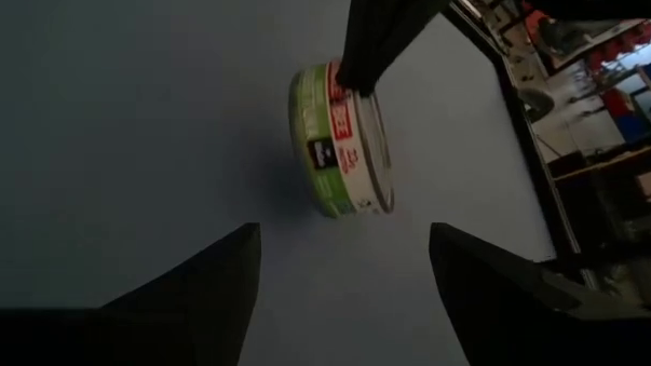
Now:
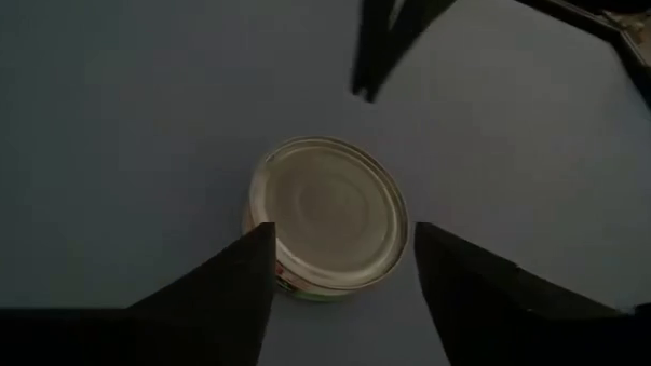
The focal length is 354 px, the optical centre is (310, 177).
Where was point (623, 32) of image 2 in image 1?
[504, 57]
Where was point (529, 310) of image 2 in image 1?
on the gripper
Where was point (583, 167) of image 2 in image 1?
[459, 157]
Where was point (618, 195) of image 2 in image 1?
[481, 186]
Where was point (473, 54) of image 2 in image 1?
hidden
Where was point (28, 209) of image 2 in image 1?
out of view
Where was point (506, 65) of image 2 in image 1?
[413, 54]
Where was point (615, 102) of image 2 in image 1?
[490, 110]
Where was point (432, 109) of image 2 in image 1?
hidden
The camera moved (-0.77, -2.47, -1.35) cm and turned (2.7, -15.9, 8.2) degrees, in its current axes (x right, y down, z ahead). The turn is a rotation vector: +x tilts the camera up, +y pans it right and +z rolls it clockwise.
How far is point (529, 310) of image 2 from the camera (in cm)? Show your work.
Match in image 1: it moves with the camera, so can't triangulate
Estimated depth: about 5.8 cm
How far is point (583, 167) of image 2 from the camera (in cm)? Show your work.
Match in image 1: (459, 157)
Lens distortion: small
With the camera's turn undone = (459, 157) rotated by (-2.7, 15.9, -8.2) degrees = (588, 139)
Shift in y = 139 - 167 = -28 px
Pixels from centre = 139 - 177 = -38 px
Depth = (focal length * move down - pixels from centre * move ahead) / shift = (354 * (-2.47) - (-38) * (-1.35)) / (-28) = (-874.38 - 51.3) / (-28) = -925.68 / (-28) = 33.1 cm
